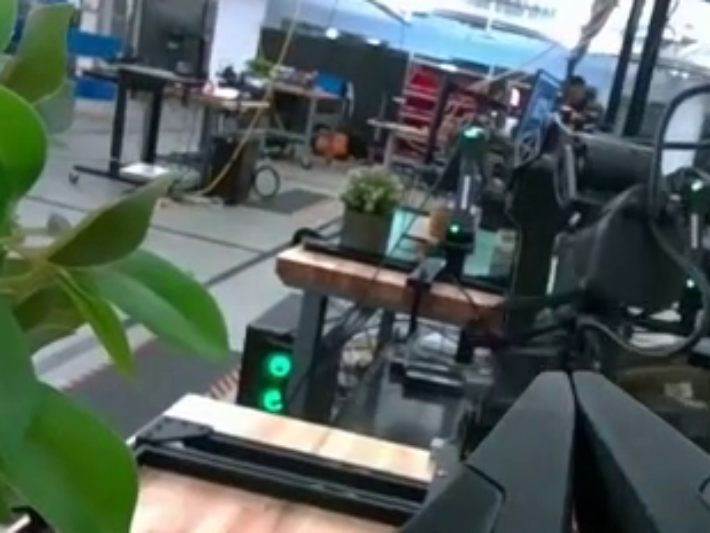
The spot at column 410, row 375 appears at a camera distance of 293.3cm.
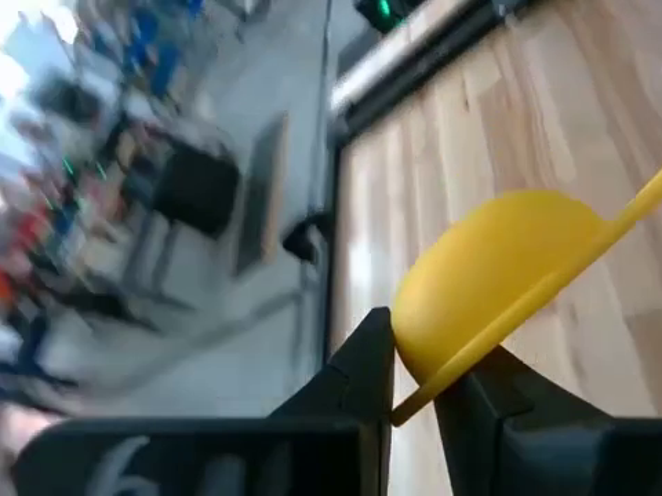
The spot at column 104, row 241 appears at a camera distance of 373.5cm.
